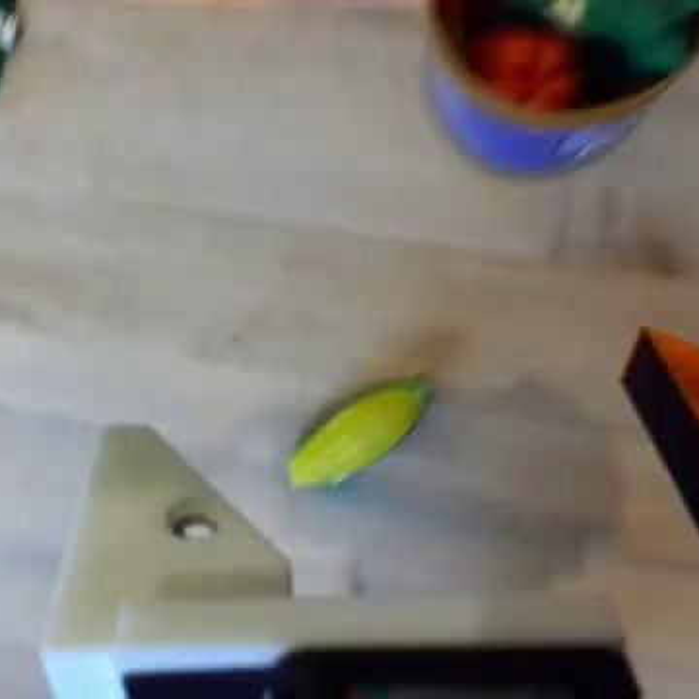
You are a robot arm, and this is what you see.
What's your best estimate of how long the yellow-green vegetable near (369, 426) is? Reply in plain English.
10.0cm, roughly.
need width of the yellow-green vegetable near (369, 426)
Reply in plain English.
I'd put it at 3.6cm.
